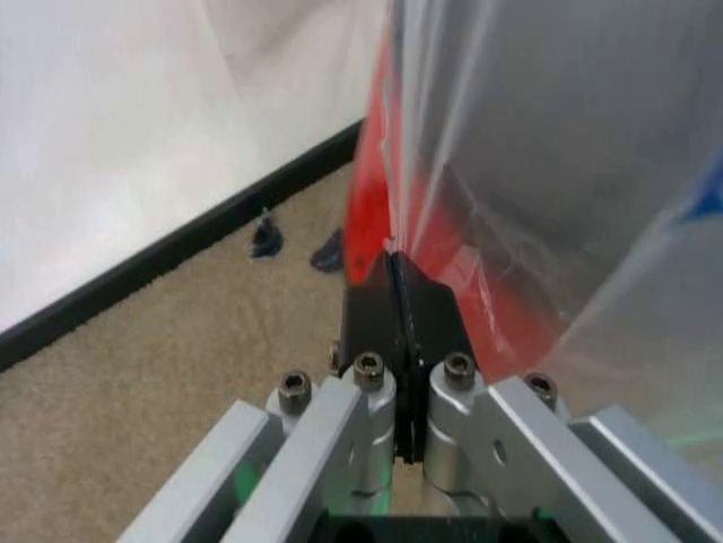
In the actual world, the spot at pixel (298, 31) is how far from the spot at pixel (486, 451)?
[A] 21.3 cm
[B] 42.9 cm
Answer:
B
In the actual world, the spot at pixel (92, 272) is how far from the spot at pixel (59, 293)?
[A] 2.1 cm
[B] 1.0 cm
[C] 4.5 cm
Answer:
C
In the actual world, the spot at pixel (29, 196) is how far from the spot at pixel (28, 247)?
[A] 10.3 cm
[B] 6.0 cm
[C] 2.0 cm
[D] 3.5 cm
Answer:
B
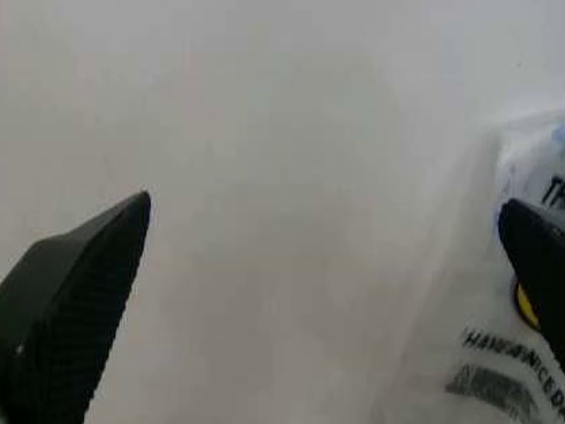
In the actual world, the spot at pixel (31, 150) is how far from the spot at pixel (394, 199)?
[A] 39.0 cm
[B] 69.9 cm
Answer:
A
In the actual world, the spot at pixel (371, 135) is how far from the spot at pixel (315, 29)?
[A] 1.5 cm
[B] 2.8 cm
[C] 9.7 cm
[D] 5.2 cm
Answer:
C
In the actual world, the spot at pixel (424, 398) is how far from the spot at pixel (249, 132)?
[A] 31.2 cm
[B] 51.6 cm
[C] 11.4 cm
[D] 18.9 cm
Answer:
A
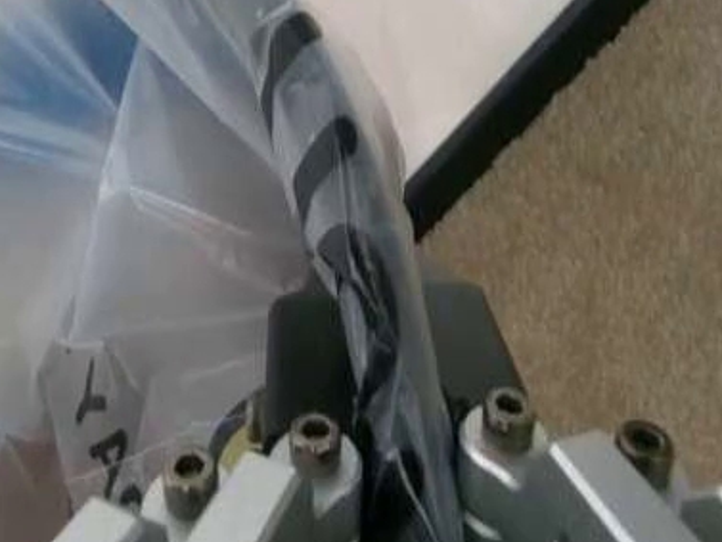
In the actual world, the spot at pixel (569, 158) is how far from the spot at pixel (500, 58)?
[A] 15.7 cm
[B] 7.9 cm
[C] 11.1 cm
[D] 5.6 cm
Answer:
B
In the actual world, the spot at pixel (575, 414) is how far from the spot at pixel (405, 25)?
[A] 11.0 cm
[B] 49.5 cm
[C] 23.4 cm
[D] 104.7 cm
Answer:
C
In the actual world, the spot at pixel (705, 301) is how far from the spot at pixel (588, 416)?
[A] 18.3 cm
[B] 9.1 cm
Answer:
B
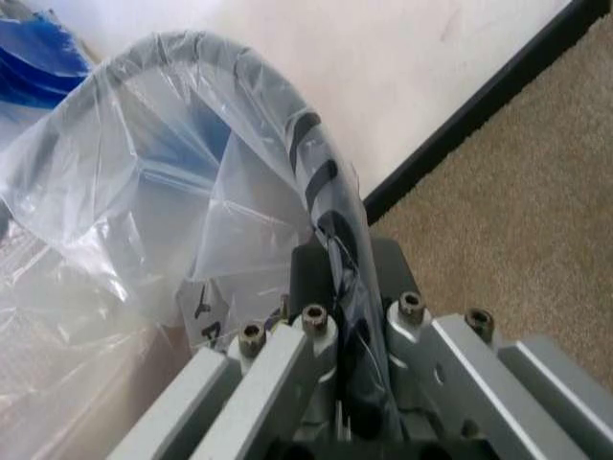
In the actual world, the spot at pixel (202, 156) is how far from the spot at pixel (488, 245)?
[A] 14.2 cm
[B] 41.1 cm
[C] 20.3 cm
[D] 28.9 cm
Answer:
B
In the actual world, the spot at pixel (513, 302) is how far from the spot at pixel (402, 35)?
[A] 7.7 cm
[B] 28.7 cm
[C] 11.9 cm
[D] 18.5 cm
Answer:
B
In the actual world, the spot at pixel (172, 199) is how far from the spot at pixel (76, 174)?
[A] 2.2 cm
[B] 4.7 cm
Answer:
B
